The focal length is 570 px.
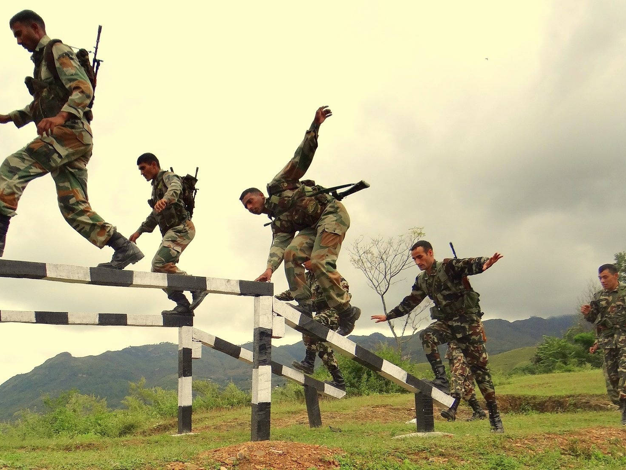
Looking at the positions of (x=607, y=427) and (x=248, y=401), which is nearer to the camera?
(x=607, y=427)

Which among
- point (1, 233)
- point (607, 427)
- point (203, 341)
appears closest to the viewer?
point (1, 233)

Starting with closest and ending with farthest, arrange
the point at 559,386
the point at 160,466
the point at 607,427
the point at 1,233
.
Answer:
the point at 160,466, the point at 1,233, the point at 607,427, the point at 559,386

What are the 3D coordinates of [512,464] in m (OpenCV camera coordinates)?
(1.75, 2.01, 5.01)

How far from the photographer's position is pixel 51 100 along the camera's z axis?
5.39 metres

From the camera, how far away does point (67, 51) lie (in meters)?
5.20

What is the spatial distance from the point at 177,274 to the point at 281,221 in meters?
2.18

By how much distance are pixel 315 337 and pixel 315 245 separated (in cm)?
138

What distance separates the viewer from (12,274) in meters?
4.59

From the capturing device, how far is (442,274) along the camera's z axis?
7544 mm

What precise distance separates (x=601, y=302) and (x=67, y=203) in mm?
7942

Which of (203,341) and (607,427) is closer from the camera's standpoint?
(607,427)

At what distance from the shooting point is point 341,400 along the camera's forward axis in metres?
14.3

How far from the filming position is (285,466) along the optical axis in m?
4.16

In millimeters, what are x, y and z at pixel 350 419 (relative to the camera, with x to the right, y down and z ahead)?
(627, 3133, 9677)

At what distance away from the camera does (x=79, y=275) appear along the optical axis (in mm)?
4813

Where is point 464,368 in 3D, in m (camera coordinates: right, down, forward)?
(2.48, 2.18, 9.35)

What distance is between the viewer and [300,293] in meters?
7.21

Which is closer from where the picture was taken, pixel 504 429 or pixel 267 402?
pixel 267 402

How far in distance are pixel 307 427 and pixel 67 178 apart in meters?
5.28

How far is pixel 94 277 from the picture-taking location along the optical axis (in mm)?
4857

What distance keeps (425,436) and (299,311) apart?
6.96 feet

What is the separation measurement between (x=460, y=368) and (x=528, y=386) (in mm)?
6643
